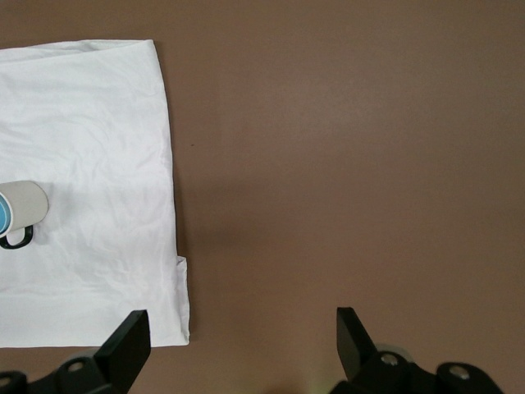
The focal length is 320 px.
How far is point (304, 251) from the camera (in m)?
0.63
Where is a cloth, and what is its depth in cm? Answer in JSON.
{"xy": [84, 127], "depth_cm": 59.5}
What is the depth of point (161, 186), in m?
0.61
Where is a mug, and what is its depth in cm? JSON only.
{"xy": [25, 205], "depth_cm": 56.5}
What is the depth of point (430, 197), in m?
0.61
